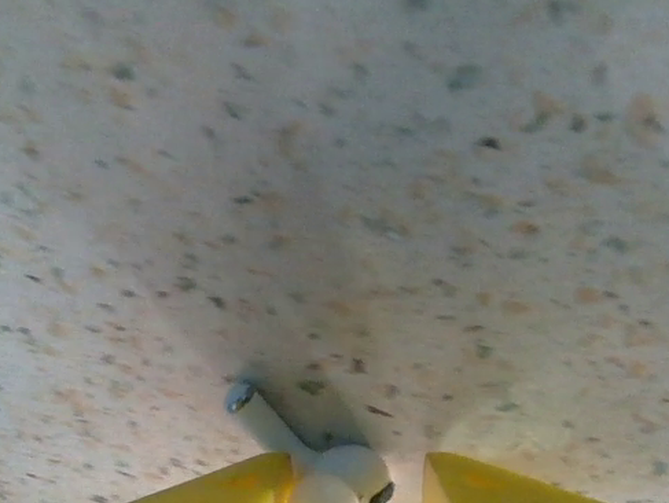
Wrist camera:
the camera and the spot at pixel [465, 489] more than 100 mm apart?
Options: No | Yes
Answer:
No
depth from camera for the spot at pixel [562, 393]
Options: 132 mm | 79 mm
Answer:
79 mm
Work out which of the spot at pixel [217, 466] and the spot at pixel [55, 88] is closer to the camera.
Options: the spot at pixel [217, 466] | the spot at pixel [55, 88]
Answer:
the spot at pixel [55, 88]
From the camera, how far is the spot at pixel [257, 362]?
Options: 90 mm | 139 mm
Answer:
90 mm
Give the depth of the spot at pixel [139, 212] relative to the camera.
Options: 80 mm | 57 mm
Answer:
80 mm
Please report the distance between the lens and the spot at pixel [257, 355].
Options: 89 mm | 299 mm | 163 mm | 547 mm
Answer:
89 mm
The spot at pixel [257, 355] from the spot at pixel [562, 393], distance?
Options: 24 mm | 95 mm | 48 mm
Answer:
48 mm
